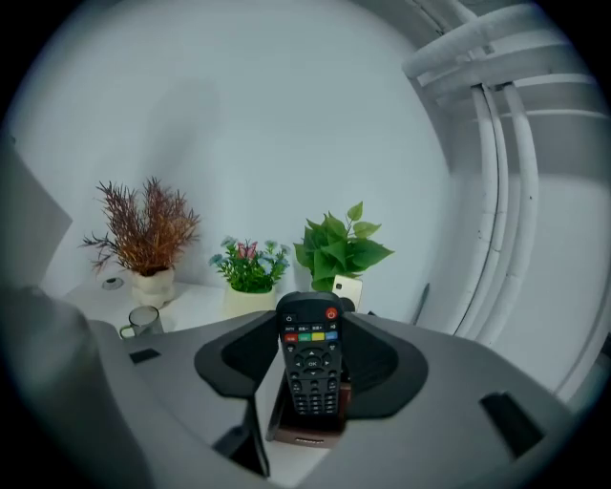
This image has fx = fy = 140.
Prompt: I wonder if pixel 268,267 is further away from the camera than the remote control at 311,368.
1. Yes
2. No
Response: 1. Yes

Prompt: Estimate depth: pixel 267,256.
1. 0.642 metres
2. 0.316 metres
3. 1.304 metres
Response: 2. 0.316 metres

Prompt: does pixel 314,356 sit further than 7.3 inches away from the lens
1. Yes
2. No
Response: 2. No

